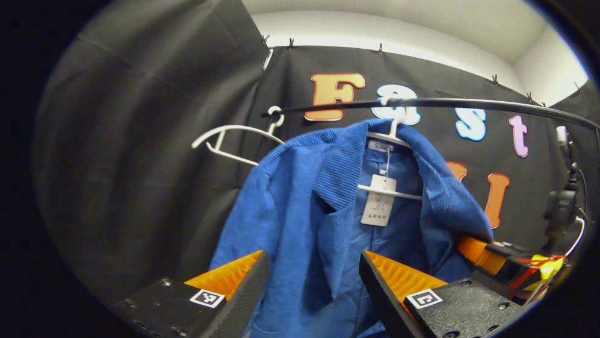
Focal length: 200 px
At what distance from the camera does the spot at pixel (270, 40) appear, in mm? 980 millimetres
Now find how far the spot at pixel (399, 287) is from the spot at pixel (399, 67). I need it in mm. 1045 millimetres
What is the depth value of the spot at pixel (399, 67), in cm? 75.2 centimetres
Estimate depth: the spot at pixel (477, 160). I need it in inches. 21.2 inches
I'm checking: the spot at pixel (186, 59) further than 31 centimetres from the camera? Yes
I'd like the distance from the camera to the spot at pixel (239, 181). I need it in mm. 914 millimetres
